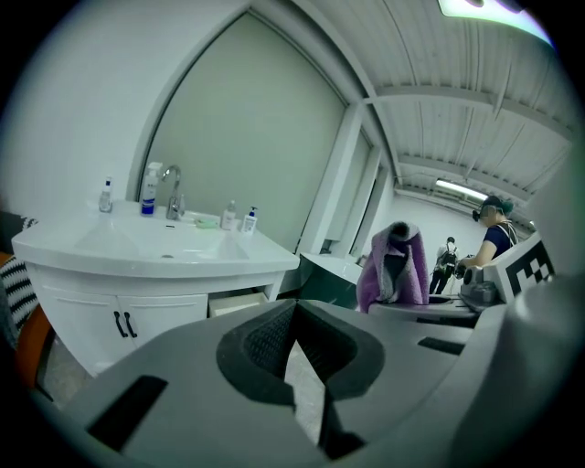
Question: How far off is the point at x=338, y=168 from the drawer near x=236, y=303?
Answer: 1.545 m

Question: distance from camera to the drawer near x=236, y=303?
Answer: 0.528 m

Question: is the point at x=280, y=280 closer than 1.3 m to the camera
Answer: yes

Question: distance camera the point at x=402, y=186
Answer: 3.427 m

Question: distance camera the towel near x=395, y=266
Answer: 0.119 m

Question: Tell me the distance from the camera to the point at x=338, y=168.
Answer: 1.422 m

